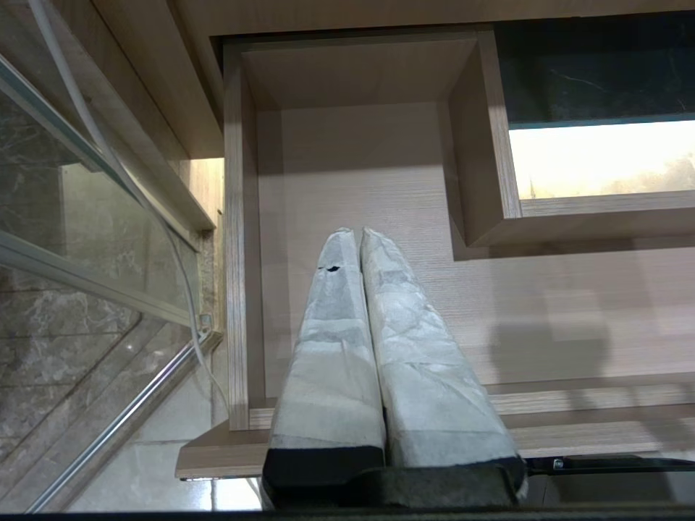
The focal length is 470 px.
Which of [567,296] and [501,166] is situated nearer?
[501,166]

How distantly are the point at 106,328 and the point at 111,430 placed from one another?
6.53 inches

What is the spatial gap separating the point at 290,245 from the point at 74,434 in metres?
0.489

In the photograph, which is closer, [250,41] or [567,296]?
[250,41]

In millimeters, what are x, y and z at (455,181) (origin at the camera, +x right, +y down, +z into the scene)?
(133, -97, 598)

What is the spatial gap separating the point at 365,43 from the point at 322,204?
0.610 feet

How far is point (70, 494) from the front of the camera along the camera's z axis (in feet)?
2.322

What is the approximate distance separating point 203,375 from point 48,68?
0.554m

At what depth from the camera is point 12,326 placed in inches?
29.63

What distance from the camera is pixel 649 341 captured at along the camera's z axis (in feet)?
1.854

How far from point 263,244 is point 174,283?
15.8 centimetres

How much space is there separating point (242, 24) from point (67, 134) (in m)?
0.184

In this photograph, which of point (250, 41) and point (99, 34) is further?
point (250, 41)

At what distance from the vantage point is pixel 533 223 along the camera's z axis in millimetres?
492

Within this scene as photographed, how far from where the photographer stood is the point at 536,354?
0.554 metres

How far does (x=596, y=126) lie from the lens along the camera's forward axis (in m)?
0.670

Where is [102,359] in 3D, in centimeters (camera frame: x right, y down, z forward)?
(-40.3, 16.3, 75.1)

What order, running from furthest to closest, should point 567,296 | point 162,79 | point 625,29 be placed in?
point 625,29 > point 567,296 > point 162,79

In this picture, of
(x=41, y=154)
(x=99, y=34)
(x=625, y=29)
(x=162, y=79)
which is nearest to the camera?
(x=41, y=154)

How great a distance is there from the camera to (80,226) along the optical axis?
38.4 cm

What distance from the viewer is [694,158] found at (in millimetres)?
658

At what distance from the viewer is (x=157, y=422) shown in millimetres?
751

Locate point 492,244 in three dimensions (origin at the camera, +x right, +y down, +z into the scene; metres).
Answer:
(0.173, -0.018, 0.577)
